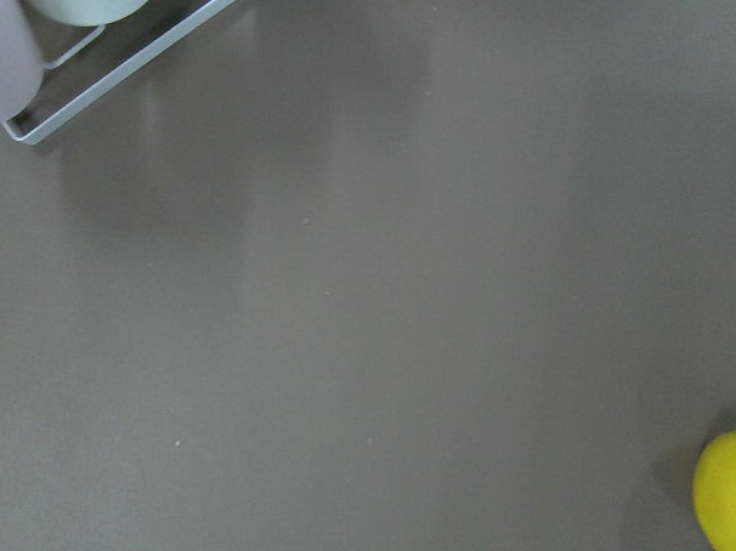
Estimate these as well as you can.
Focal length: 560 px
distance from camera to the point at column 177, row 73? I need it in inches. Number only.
14.0
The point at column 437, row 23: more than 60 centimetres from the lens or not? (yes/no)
No
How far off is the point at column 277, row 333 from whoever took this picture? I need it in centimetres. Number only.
36.4
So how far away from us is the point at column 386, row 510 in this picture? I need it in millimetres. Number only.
371
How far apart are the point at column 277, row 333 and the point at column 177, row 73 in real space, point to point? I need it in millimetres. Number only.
176
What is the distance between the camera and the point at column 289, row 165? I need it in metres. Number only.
0.360
